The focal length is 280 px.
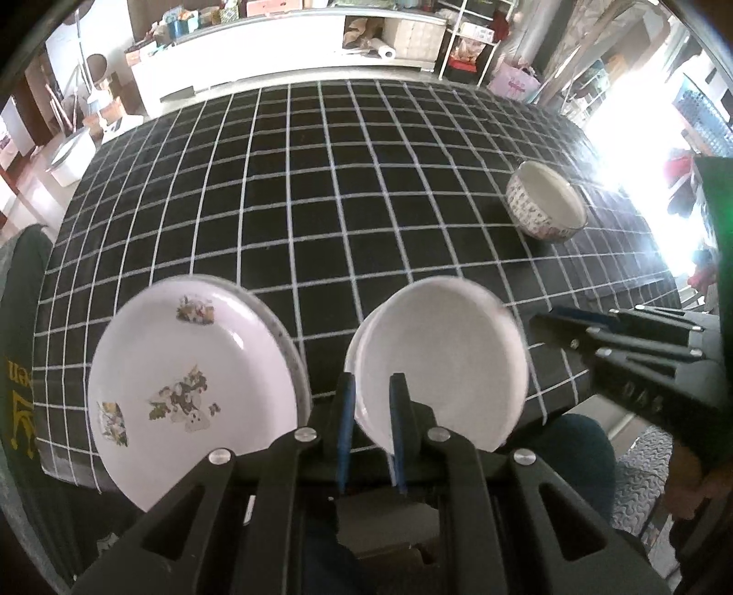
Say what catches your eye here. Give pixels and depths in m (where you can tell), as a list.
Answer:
- patterned bowl (544, 206)
- plain white bowl (439, 361): 0.151 m
- white grid (344, 182): 0.289 m

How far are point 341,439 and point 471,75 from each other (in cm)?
205.5

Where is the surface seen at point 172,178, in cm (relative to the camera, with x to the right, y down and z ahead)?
(-25.6, -16.7, 26.9)

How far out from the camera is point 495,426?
0.140 metres

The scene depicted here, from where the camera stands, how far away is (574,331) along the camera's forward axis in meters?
0.124

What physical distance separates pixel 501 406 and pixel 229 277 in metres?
0.241

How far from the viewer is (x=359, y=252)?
0.853ft

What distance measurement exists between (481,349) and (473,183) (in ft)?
0.838

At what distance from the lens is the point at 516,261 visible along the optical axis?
0.283 m

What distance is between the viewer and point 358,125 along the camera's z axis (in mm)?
334

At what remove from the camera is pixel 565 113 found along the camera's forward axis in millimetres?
1418

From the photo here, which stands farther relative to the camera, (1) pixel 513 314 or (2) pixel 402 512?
(1) pixel 513 314

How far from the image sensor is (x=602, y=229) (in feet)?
1.119

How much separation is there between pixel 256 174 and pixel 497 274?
0.291 meters

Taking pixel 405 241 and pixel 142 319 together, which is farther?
pixel 405 241

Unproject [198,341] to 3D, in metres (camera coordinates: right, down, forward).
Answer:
(-0.136, 0.028, 0.191)

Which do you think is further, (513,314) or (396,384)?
(513,314)

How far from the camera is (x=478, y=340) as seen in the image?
0.154m
